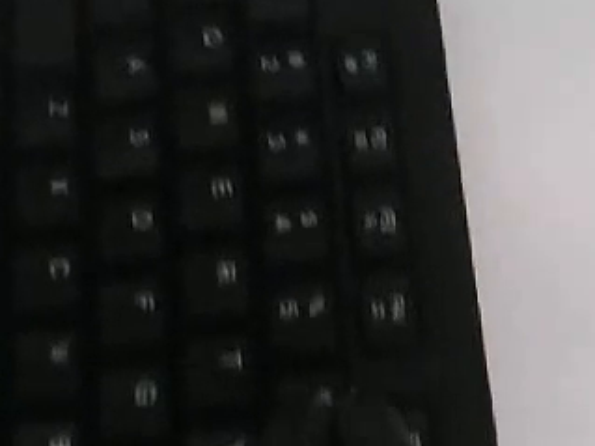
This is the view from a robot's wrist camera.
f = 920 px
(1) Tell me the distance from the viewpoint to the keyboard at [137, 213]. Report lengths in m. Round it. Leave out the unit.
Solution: 0.21
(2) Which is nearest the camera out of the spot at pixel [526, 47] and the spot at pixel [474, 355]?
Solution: spot at pixel [474, 355]
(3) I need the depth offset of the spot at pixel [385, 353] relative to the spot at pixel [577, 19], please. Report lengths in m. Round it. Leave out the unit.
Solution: -0.04
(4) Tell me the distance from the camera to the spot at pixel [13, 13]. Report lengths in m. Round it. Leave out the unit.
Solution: 0.23
